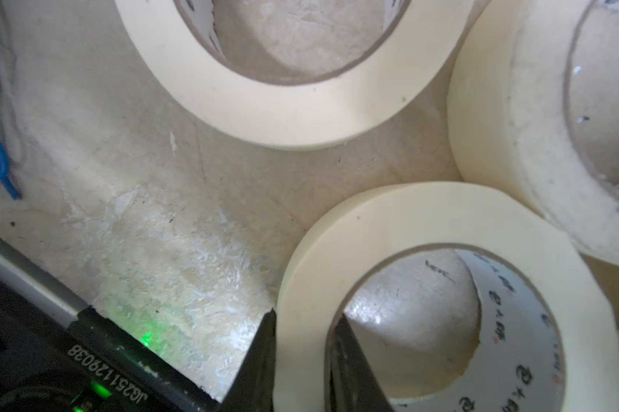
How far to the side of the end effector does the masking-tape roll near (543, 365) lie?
Roughly 3.3 inches to the right.
